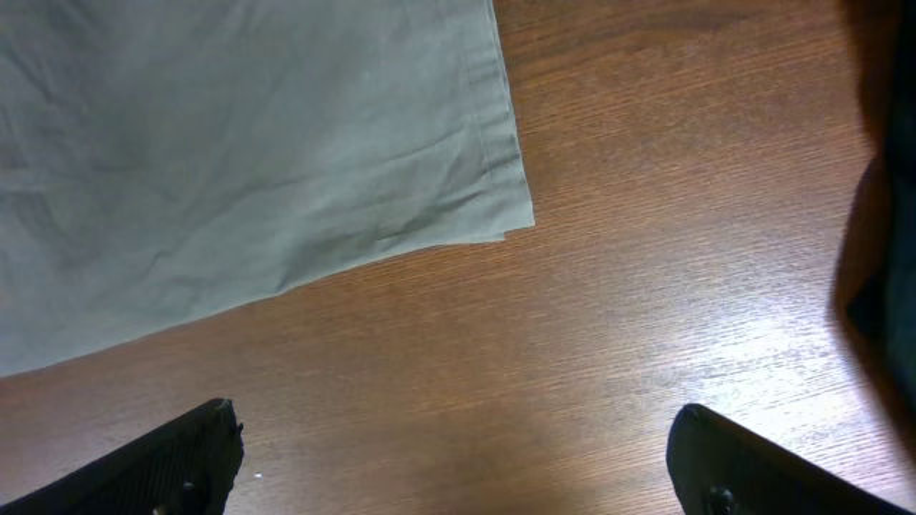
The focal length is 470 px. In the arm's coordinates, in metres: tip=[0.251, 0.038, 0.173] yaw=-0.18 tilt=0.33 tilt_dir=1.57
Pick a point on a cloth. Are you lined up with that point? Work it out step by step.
Cloth: pixel (255, 143)
Going straight down, the gripper lands at: (473, 280)
Error right in the picture: about -0.132 m
Error up in the picture: about 0.082 m
Picture right, in the arm's axes = (cos(yaw), sin(yaw)) = (cos(-0.18), sin(-0.18)) = (0.984, -0.179)
Picture up, in the arm's axes = (-sin(yaw), cos(yaw)) = (0.179, 0.984)
Move = error right * picture right + error up * picture up = -0.132 * (0.984, -0.179) + 0.082 * (0.179, 0.984) = (-0.115, 0.104) m
Target = tip + move = (0.251, 0.038) + (-0.115, 0.104) = (0.136, 0.142) m
Length of the move = sqrt((-0.115)^2 + 0.104^2) = 0.155 m
Lined up (within 0.02 m)? 0.155 >= 0.02, so no
